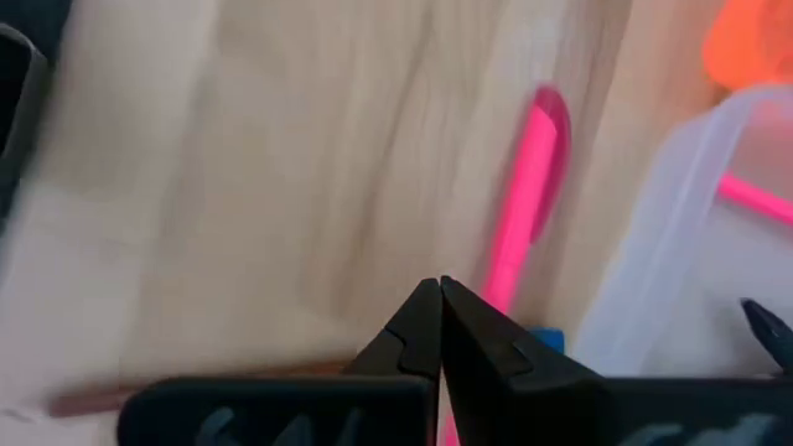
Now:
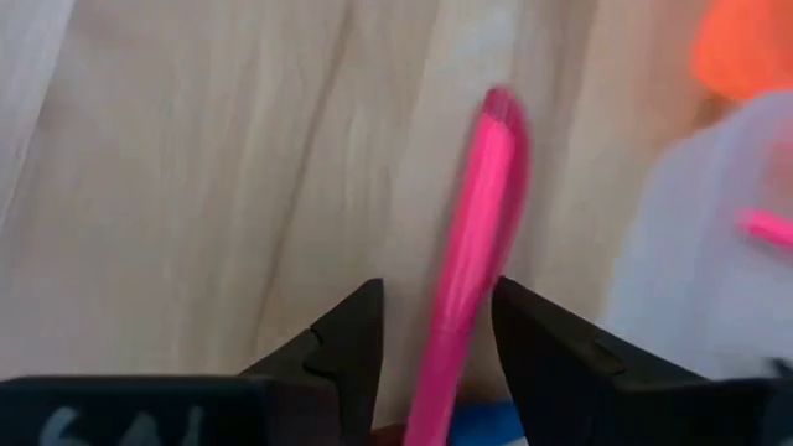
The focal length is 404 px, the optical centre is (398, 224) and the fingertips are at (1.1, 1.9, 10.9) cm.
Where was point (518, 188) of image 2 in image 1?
[559, 165]
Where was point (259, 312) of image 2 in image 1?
[354, 263]
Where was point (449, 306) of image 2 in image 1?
[504, 249]
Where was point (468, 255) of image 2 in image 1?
[519, 215]
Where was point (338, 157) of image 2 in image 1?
[417, 140]
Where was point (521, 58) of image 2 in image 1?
[564, 60]
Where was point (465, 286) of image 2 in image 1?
[516, 237]
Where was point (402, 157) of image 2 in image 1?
[466, 140]
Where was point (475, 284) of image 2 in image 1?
[524, 235]
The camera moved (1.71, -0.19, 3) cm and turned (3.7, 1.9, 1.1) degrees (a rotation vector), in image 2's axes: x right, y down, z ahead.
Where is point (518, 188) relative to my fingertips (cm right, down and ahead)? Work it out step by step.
In image 1: (559, 165)
Lens distortion: small
Corrected for the turn = (559, 165) rotated by (-3.7, -1.9, -1.1) degrees = (542, 189)
Disparity in x = 542 − 518 = 24 px
Pixels from centre = 542 − 398 = 144 px
Depth = (focal length × move right − pixels from centre × move ahead) ÷ disparity = (404 × 1.71 − 144 × 3) ÷ 24 = (690.84 − 432) ÷ 24 = 258.84 ÷ 24 = 10.8 cm
Right of the camera = (x − centre x) × depth ÷ focal length = (518 − 398) × 10.8 ÷ 404 = 3.2 cm
Down from the camera = (y − centre y) × depth ÷ focal length = (188 − 224) × 10.8 ÷ 404 = -1.0 cm
From the fingertips = (right, down, depth) − fingertips = (3.2, -1.0, 10.8) − (1.1, 1.9, 10.9) = (2.1, -2.9, -0.1) cm
Would closing now pinch that exact spot? no
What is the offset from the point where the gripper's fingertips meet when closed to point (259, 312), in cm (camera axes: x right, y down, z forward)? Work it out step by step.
In image 1: (354, 263)
Lens distortion: small
Corrected for the turn = (354, 263) rotated by (-3.7, -1.9, -1.1) degrees = (341, 291)
Disparity in x = 341 − 259 = 82 px
Pixels from centre = 341 − 398 = -57 px
Depth = (focal length × move right − pixels from centre × move ahead) ÷ disparity = (404 × 1.71 − (-57) × 3) ÷ 82 = (690.84 − (-171)) ÷ 82 = 861.84 ÷ 82 = 10.5 cm
Right of the camera = (x − centre x) × depth ÷ focal length = (259 − 398) × 10.5 ÷ 404 = -3.6 cm
Down from the camera = (y − centre y) × depth ÷ focal length = (312 − 224) × 10.5 ÷ 404 = 2.3 cm
From the fingertips = (right, down, depth) − fingertips = (-3.6, 2.3, 10.5) − (1.1, 1.9, 10.9) = (-4.7, 0.4, -0.4) cm
Would closing now pinch that exact spot? maybe
